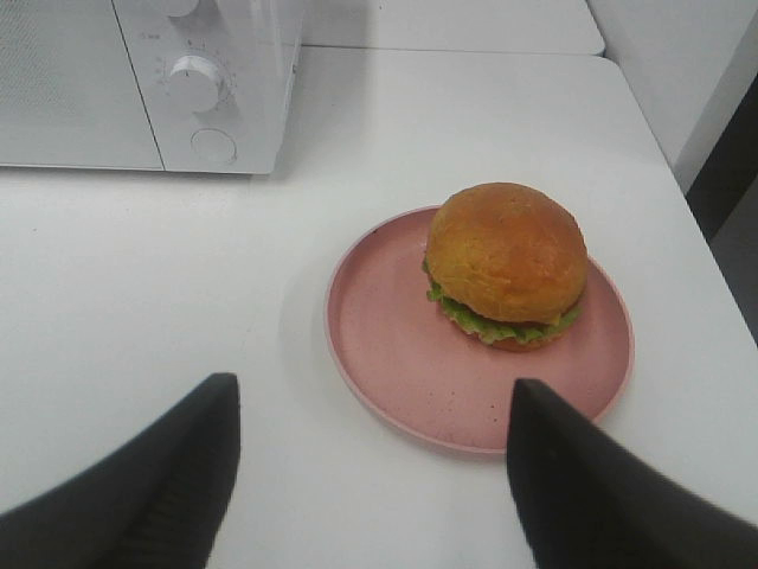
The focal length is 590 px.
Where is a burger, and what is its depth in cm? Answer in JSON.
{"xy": [508, 264], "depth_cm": 35.3}
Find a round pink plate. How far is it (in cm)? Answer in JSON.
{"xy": [391, 338], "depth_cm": 40.5}
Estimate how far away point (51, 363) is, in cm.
41.6
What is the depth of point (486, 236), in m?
0.360
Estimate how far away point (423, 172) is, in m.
0.534
